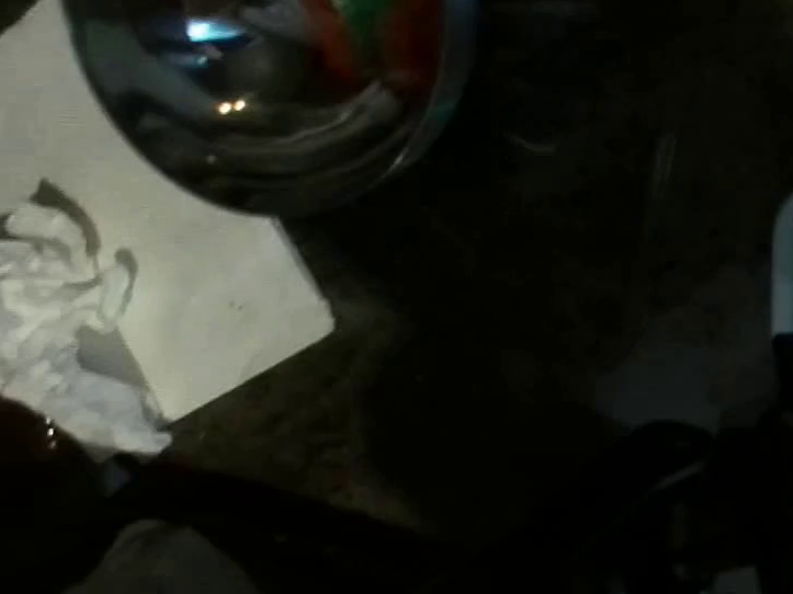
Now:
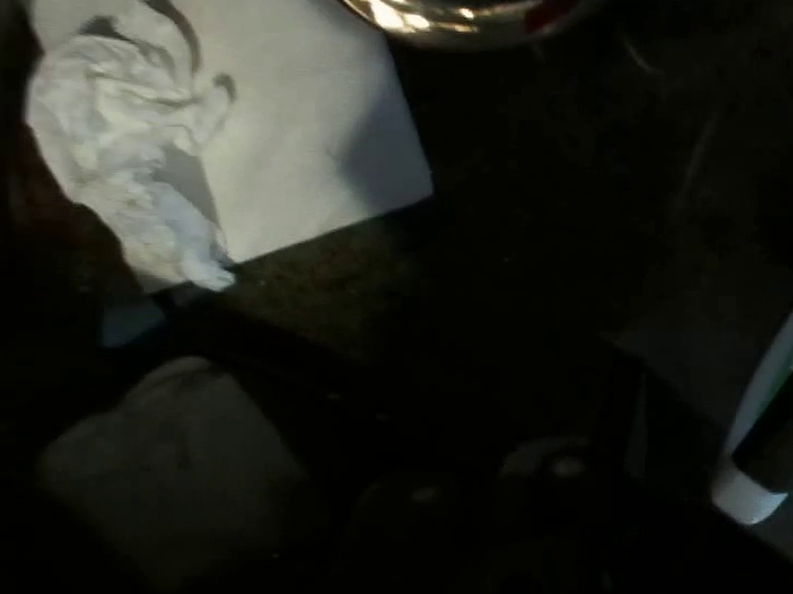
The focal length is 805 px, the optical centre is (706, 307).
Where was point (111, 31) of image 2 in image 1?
[5, 233]
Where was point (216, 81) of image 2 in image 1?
[116, 257]
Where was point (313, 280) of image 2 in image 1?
[245, 425]
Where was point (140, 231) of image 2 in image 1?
[69, 415]
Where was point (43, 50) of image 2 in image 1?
out of view
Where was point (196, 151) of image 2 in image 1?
[112, 327]
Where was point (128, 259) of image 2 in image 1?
[73, 438]
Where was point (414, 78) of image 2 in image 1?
[296, 222]
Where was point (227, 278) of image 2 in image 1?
[164, 439]
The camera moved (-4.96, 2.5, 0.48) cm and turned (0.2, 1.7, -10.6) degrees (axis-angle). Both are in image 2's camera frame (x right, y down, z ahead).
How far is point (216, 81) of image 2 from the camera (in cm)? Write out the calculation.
Match in image 1: (116, 257)
Lens distortion: small
Corrected for the turn = (116, 257) rotated by (-0.2, -1.7, 10.6) degrees = (98, 146)
Parallax in x = 98 - 216 = -118 px
Pixels from centre = 98 - 706 = -608 px
Depth = (focal length * move right - pixels from centre * move ahead) / parallax = (805 * (-4.96) - (-608) * 0.48) / (-118) = (-3992.8 - (-291.84)) / (-118) = -3700.96 / (-118) = 31.4 cm
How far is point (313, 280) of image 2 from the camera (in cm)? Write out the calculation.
Match in image 1: (245, 425)
Lens distortion: small
Corrected for the turn = (245, 425) rotated by (-0.2, -1.7, 10.6) degrees = (198, 339)
Parallax in x = 198 - 313 = -115 px
Pixels from centre = 198 - 706 = -508 px
Depth = (focal length * move right - pixels from centre * move ahead) / parallax = (805 * (-4.96) - (-508) * 0.48) / (-115) = (-3992.8 - (-243.84)) / (-115) = -3748.96 / (-115) = 32.6 cm
